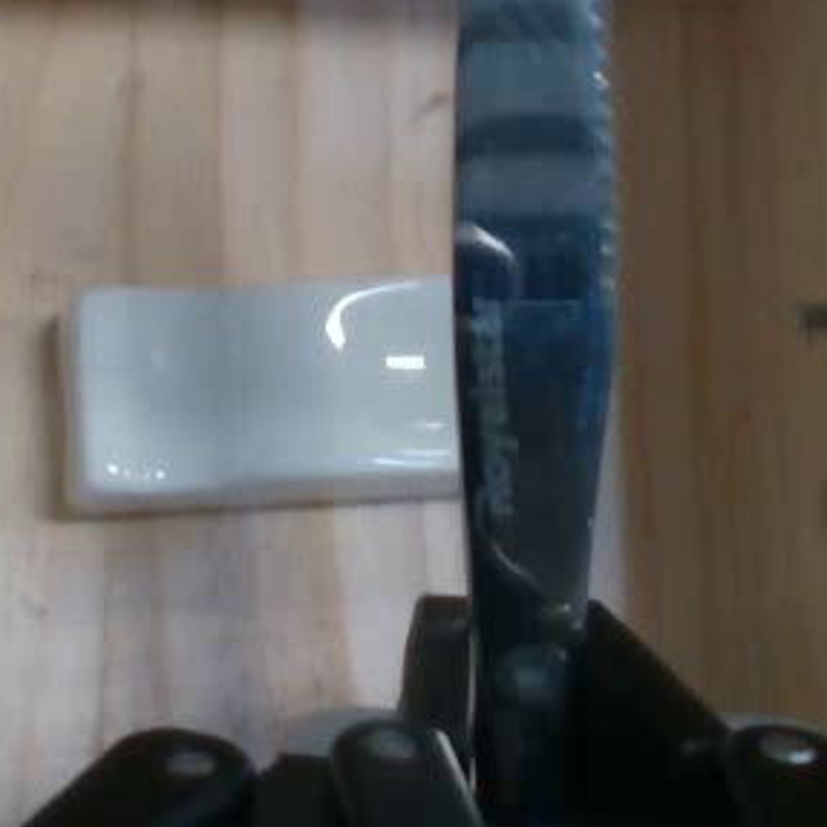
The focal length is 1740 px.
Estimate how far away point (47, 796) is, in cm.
25.4
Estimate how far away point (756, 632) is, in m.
0.26
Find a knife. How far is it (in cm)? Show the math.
Pixel: (531, 240)
Opposite edges: (456, 275), (612, 275)
Size in pixels = 612 - 456 = 156 px
Real size ≈ 1.4 cm
Distance from the camera = focal length × real size / size in pixels = 1740 × 1.4 / 156 = 15.6 cm
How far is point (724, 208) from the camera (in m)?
0.28
